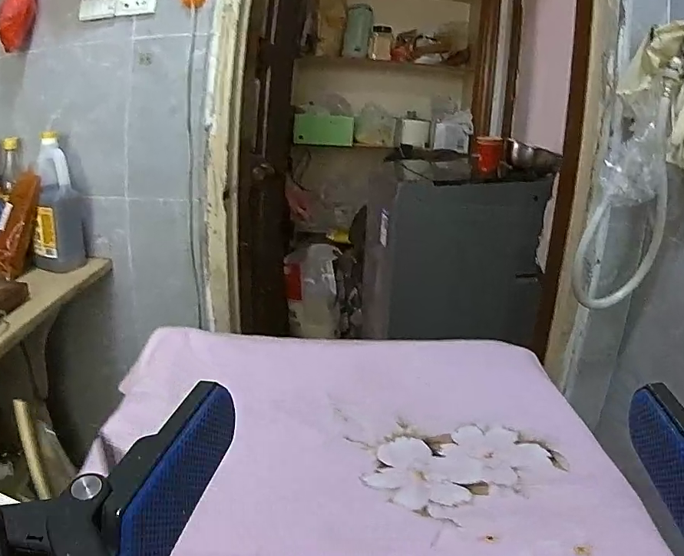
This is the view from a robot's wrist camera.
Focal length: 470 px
distance from camera to the pink cloth @ (318, 554)? -> around 11.9 inches
distance from camera to the counter @ (57, 296)? -> around 26.8 inches
distance from camera to the open doorway @ (433, 47)? -> around 73.6 inches
distance from camera to the surface at (471, 456)? -> around 15.9 inches
distance from camera to the surface at (143, 170)? -> around 31.7 inches
distance from camera to the surface at (414, 198)? -> around 45.8 inches
How far back from the lens is the surface at (334, 527)? -> around 12.8 inches
